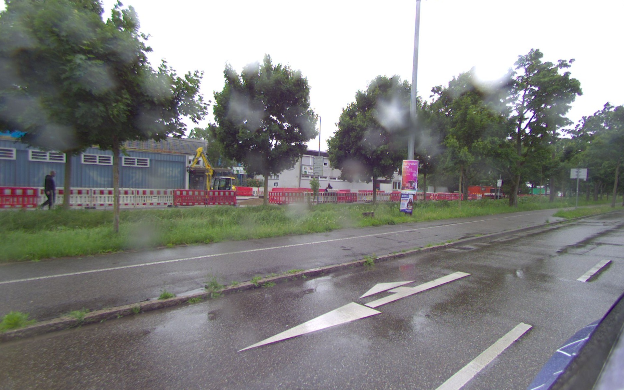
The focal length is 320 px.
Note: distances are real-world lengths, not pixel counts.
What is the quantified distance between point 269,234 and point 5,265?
5.64 meters

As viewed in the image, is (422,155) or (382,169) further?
(422,155)

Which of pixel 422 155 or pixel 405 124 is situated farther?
pixel 422 155

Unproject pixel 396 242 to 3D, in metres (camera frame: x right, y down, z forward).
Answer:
(2.47, 1.38, 9.01)

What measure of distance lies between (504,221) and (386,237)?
932 cm

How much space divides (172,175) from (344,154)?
55.5ft

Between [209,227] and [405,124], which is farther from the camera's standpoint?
[405,124]

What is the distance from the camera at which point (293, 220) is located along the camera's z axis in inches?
452

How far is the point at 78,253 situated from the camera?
6.53 meters

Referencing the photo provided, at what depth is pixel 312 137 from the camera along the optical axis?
65.4ft

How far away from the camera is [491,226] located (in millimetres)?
13488

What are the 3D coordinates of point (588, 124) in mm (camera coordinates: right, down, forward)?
(51044, -11703, 58675)

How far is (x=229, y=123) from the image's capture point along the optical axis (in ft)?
63.8

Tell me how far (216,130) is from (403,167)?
1003 centimetres

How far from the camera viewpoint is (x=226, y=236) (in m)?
8.69

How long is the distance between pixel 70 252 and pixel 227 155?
13325mm

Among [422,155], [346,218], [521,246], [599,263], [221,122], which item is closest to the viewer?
[599,263]

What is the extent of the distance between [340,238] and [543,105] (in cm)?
2815

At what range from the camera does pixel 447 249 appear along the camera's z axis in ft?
28.9

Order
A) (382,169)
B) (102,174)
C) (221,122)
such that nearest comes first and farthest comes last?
(221,122) < (382,169) < (102,174)

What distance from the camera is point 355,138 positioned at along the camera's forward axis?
944 inches

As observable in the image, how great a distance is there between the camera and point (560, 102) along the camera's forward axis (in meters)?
23.6

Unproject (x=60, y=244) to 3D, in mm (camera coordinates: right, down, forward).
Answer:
(-5064, 1056, 6614)
